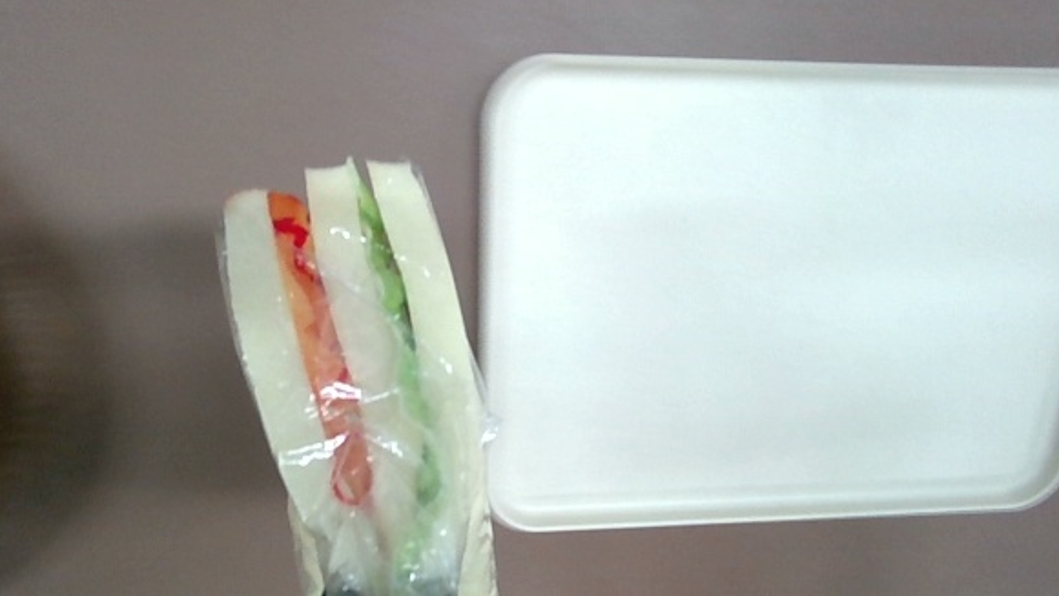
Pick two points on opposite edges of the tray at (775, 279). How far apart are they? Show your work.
True span ≈ 27.3 cm
Opposite edges: (772, 62), (772, 520)
Span in the image = 520 − 62 = 458 px
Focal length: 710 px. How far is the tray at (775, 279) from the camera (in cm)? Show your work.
Distance = focal length × true span / span in the image = 710 × 27.3 / 458 = 42.3 cm
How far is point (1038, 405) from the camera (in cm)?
44.5
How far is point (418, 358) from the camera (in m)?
0.139
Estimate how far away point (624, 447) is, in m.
0.424
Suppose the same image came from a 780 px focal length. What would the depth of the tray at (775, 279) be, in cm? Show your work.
Distance = focal length × true span / span in the image = 780 × 27.3 / 458 = 46.5 cm
